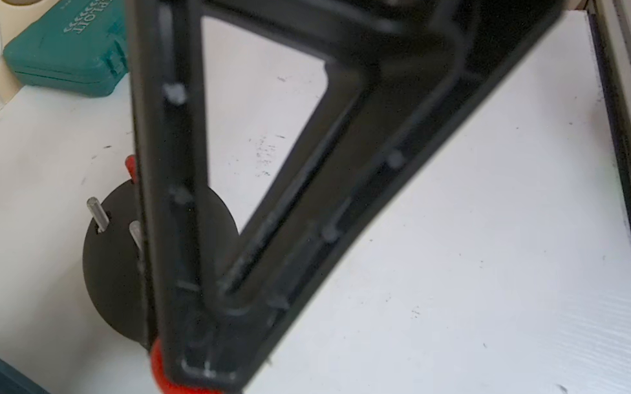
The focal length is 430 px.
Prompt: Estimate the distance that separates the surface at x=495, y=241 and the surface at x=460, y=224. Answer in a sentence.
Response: The Euclidean distance from the surface at x=495, y=241 to the surface at x=460, y=224 measures 2.6 cm.

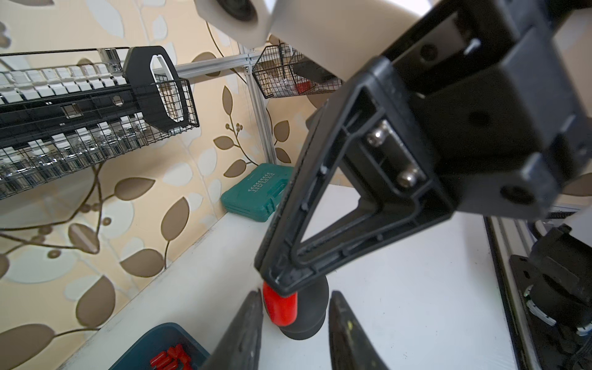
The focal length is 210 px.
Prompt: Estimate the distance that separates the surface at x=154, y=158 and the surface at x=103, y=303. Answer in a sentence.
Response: The Euclidean distance from the surface at x=154, y=158 to the surface at x=103, y=303 measures 32.6 cm.

